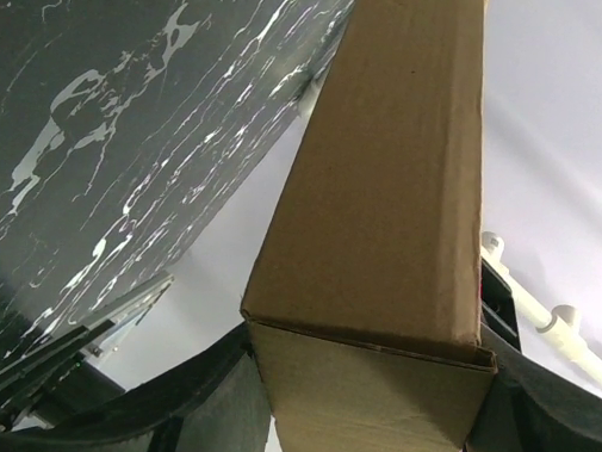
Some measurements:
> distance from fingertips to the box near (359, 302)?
Roughly 4.9 cm
